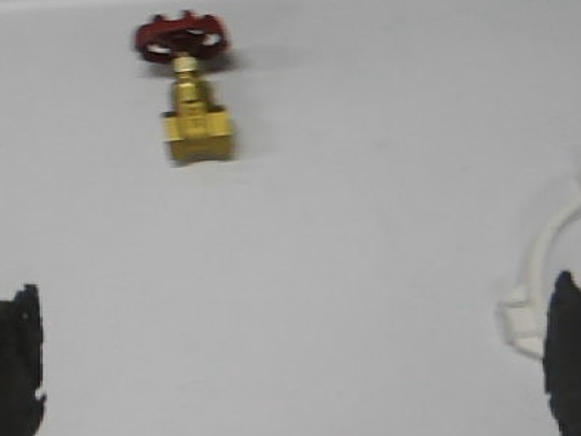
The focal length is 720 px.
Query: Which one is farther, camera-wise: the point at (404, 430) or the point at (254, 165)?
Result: point at (254, 165)
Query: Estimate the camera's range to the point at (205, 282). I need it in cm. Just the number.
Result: 35.9
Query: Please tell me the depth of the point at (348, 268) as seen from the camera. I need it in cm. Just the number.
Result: 36.5
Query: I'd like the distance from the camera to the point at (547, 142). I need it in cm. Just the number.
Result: 40.0
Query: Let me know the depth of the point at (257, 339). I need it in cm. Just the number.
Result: 34.9
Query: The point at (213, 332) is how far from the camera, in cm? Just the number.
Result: 34.9
